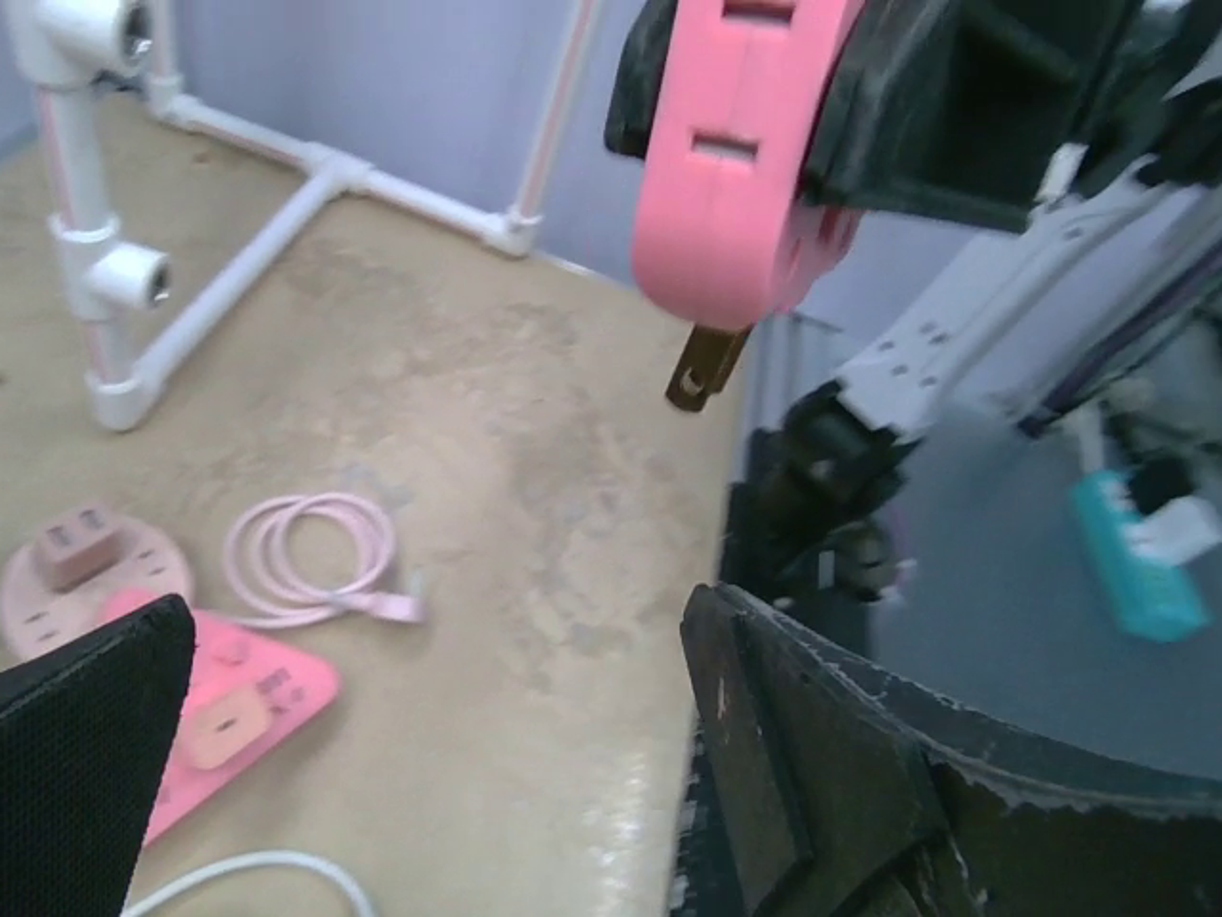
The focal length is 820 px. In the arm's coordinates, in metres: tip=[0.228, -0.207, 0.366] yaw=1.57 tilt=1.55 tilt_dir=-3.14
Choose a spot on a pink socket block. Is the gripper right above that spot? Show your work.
Pink socket block: at (737, 247)
Spot straight below the gripper: below the picture
Error right in the picture ≈ 0.019 m
Error up in the picture ≈ -0.004 m
Picture right, in the arm's axes = (cos(yaw), sin(yaw)) = (cos(1.57), sin(1.57)) = (0.001, 1.000)
Picture up, in the arm's axes = (-sin(yaw), cos(yaw)) = (-1.000, 0.001)
Move = error right × picture right + error up × picture up = 0.019 × (0.001, 1.000) + (-0.004) × (-1.000, 0.001) = (0.004, 0.019) m
Target = tip + move = (0.228, -0.207) + (0.004, 0.019) = (0.232, -0.188) m
Length of the move = √(0.004² + 0.019²) = 0.019 m
Lined up (within 0.02 m)? 0.019 < 0.02, so yes
